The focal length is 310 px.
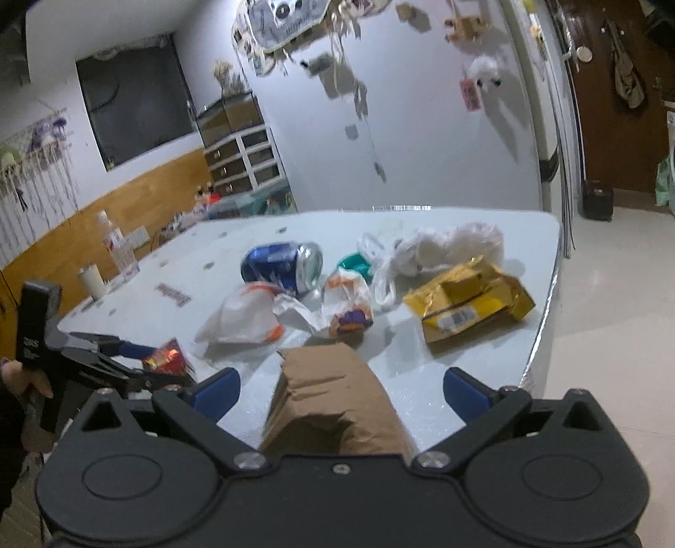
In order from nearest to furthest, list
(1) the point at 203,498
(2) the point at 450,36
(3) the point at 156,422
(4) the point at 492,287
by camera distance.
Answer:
(1) the point at 203,498
(3) the point at 156,422
(4) the point at 492,287
(2) the point at 450,36

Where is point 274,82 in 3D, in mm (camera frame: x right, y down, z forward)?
(-313, -935, 1147)

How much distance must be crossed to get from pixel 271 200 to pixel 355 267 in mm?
1176

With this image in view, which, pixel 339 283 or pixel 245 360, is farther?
pixel 245 360

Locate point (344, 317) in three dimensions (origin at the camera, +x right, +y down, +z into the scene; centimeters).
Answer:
(-0.1, 2.0, 25.6)

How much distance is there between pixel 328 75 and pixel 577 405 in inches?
49.47

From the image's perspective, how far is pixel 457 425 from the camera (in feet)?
0.561

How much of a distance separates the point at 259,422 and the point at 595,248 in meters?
2.000

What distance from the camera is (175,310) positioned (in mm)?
474

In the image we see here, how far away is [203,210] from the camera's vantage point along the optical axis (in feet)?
4.751

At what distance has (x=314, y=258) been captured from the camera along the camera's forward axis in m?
0.363

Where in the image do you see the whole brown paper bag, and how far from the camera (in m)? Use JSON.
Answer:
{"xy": [333, 401], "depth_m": 0.145}

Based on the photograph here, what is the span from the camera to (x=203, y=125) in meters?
1.310

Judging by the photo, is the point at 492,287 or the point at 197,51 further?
the point at 197,51

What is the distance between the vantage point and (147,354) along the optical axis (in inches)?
12.56

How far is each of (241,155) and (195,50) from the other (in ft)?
3.001

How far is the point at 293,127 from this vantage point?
4.100 ft

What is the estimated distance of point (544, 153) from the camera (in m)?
0.736
